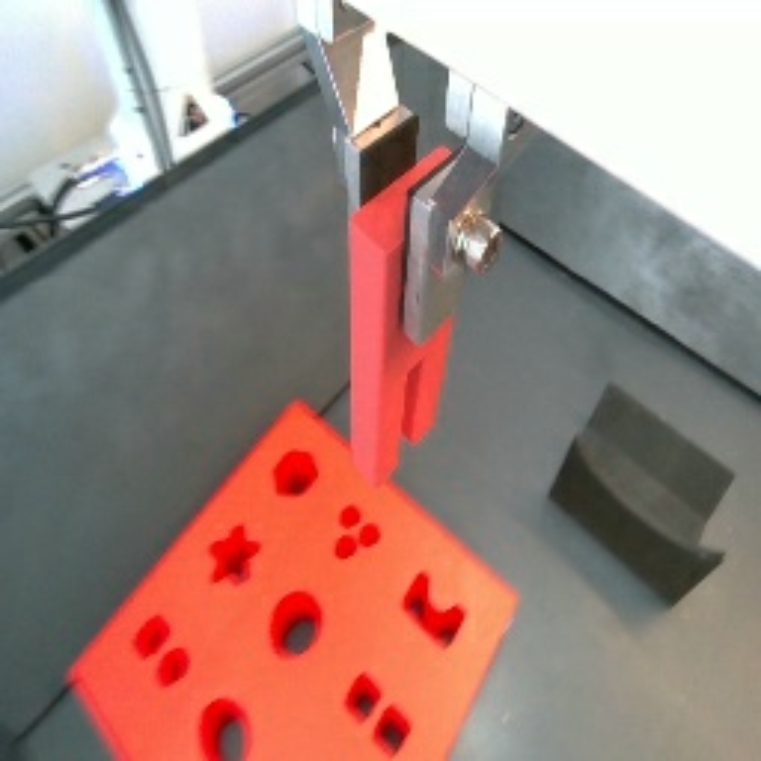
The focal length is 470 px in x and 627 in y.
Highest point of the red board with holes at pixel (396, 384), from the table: 13 in
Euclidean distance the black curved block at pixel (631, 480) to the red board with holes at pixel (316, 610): 12 in
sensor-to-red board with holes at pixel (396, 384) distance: 6 in
